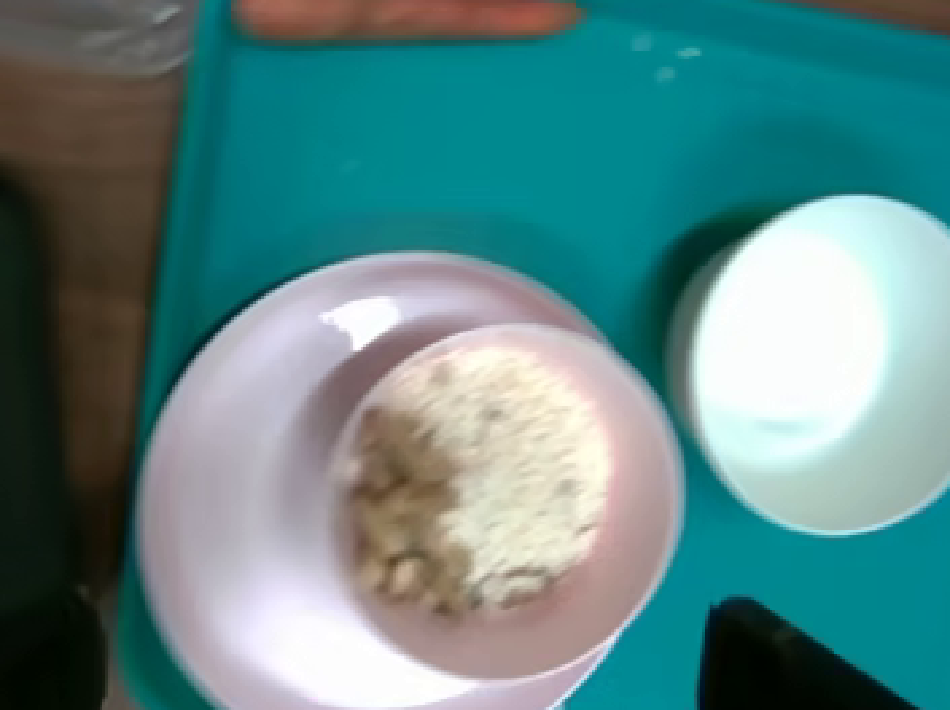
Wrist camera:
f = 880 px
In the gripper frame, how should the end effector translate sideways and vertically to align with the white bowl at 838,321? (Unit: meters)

right by 0.171 m, down by 0.079 m

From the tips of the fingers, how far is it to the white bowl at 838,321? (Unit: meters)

0.305 m

